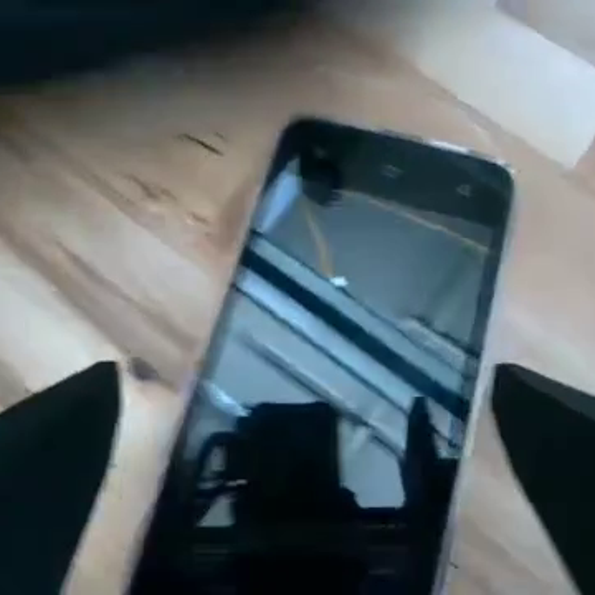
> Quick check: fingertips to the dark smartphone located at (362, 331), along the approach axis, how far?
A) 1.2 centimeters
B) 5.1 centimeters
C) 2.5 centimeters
B
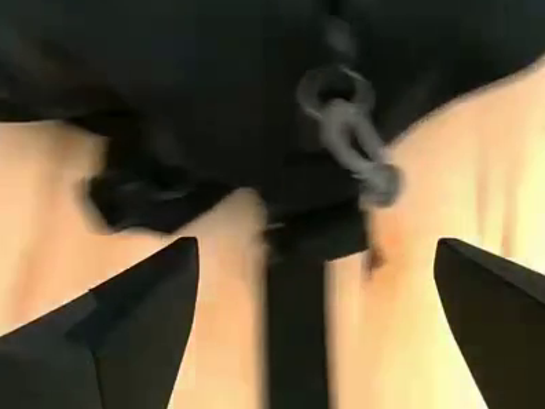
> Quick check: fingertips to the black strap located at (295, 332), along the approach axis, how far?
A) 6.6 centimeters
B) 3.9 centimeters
B
